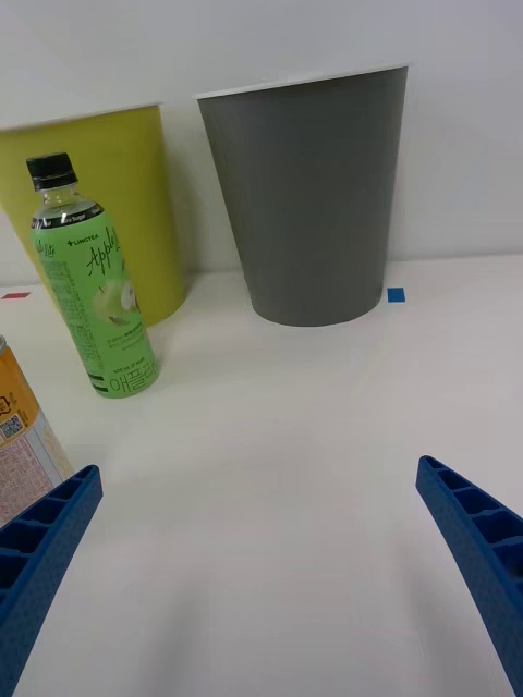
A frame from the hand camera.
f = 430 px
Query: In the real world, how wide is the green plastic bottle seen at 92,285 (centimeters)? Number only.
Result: 6.2
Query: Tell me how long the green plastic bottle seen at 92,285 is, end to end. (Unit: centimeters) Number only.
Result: 20.6
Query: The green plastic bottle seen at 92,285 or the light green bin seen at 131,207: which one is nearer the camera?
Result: green plastic bottle
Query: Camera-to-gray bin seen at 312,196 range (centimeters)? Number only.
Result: 38.0
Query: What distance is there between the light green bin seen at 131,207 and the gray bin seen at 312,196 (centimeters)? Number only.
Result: 18.6
